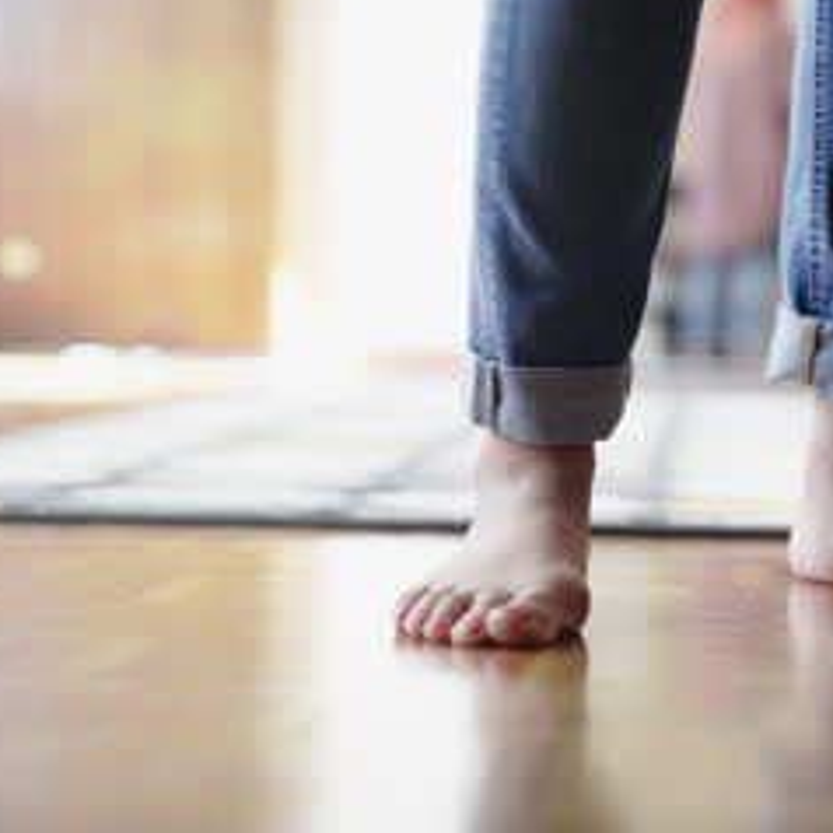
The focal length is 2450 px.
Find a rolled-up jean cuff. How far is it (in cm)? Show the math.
Pixel: (547, 400)
Edges: (467, 397), (624, 404)
Size in the image = sqrt((624 - 467)^2 + (404 - 397)^2) = 157 px
Actual size ≈ 11.3 cm
Distance = focal length * actual size / size in the image = 2450 * 11.3 / 157 = 176.3 cm
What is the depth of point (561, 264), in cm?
171.9
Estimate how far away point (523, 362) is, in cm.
174.1
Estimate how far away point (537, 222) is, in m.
1.713
